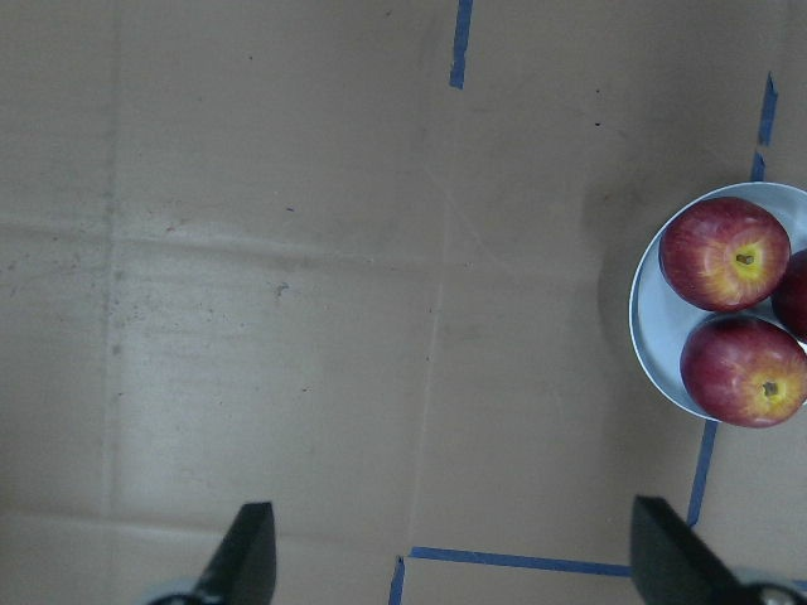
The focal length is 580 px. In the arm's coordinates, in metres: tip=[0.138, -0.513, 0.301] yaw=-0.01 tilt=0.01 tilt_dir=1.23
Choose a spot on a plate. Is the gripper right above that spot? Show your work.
Plate: at (650, 340)
Spot straight below the gripper: (421, 344)
Error right in the picture ≈ 0.179 m
Error up in the picture ≈ 0.001 m
Picture right, in the arm's axes = (cos(yaw), sin(yaw)) = (cos(-0.01), sin(-0.01)) = (1.000, -0.010)
Picture up, in the arm's axes = (-sin(yaw), cos(yaw)) = (0.010, 1.000)
Move = error right × picture right + error up × picture up = 0.179 × (1.000, -0.010) + 0.001 × (0.010, 1.000) = (0.179, -0.001) m
Target = tip + move = (0.138, -0.513) + (0.179, -0.001) = (0.317, -0.514) m
Length of the move = √(0.179² + (-0.001)²) = 0.179 m
Lined up (within 0.02 m)? 0.179 ≥ 0.02, so no
